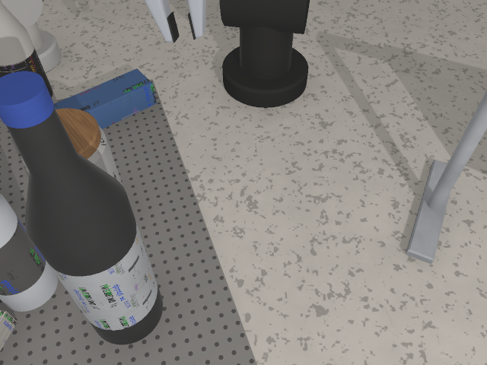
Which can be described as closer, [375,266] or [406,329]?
[406,329]

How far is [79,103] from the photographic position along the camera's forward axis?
24.97 inches

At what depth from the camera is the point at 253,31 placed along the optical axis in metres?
0.62

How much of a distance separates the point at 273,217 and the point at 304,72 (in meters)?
0.26

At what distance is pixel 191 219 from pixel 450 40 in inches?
23.37

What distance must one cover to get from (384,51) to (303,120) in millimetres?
240

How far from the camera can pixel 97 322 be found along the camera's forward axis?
41.2 centimetres

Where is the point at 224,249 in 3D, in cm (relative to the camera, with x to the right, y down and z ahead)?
(-2.3, 8.0, 52.9)

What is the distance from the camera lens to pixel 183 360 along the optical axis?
0.44 m

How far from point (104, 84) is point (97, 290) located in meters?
0.40

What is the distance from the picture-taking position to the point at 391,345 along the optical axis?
1.492ft

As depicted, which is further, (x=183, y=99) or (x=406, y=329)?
(x=183, y=99)

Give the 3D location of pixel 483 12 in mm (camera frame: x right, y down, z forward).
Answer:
(472, -334, 866)

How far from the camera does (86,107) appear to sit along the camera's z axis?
628mm

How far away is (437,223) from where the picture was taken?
537 millimetres

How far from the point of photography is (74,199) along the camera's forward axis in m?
0.29
